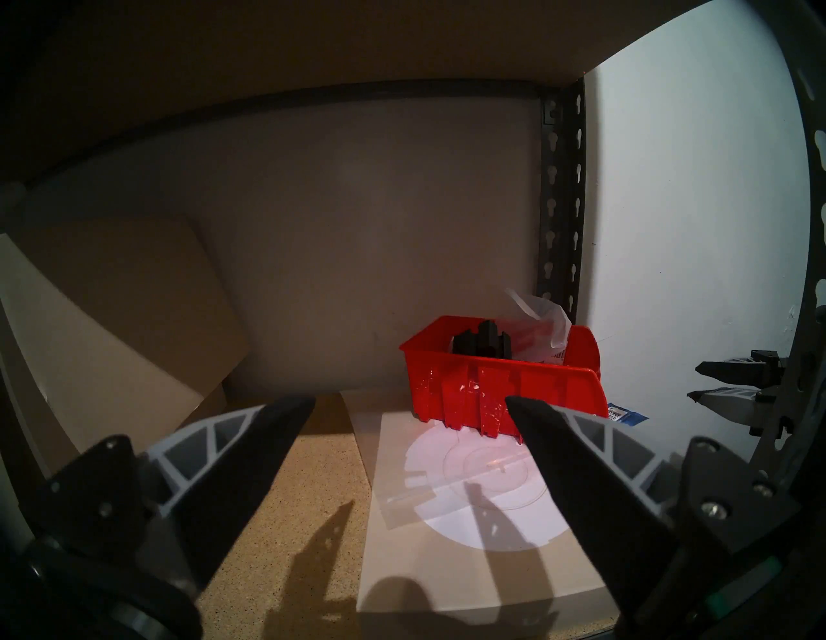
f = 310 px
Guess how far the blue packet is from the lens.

Approximately 26.1 cm.

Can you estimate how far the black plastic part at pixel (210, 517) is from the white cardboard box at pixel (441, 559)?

Approximately 14.5 cm.

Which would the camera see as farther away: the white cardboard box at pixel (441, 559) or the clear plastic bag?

The clear plastic bag.

